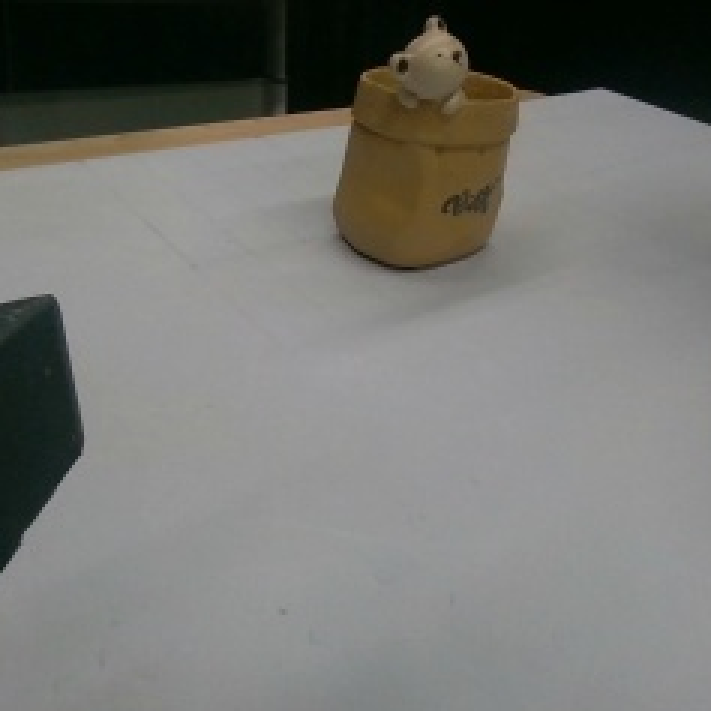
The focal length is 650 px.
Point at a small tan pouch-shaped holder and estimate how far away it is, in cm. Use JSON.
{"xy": [424, 157], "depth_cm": 28.6}
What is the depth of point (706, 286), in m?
0.33
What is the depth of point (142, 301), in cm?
27.2
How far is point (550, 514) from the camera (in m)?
0.20
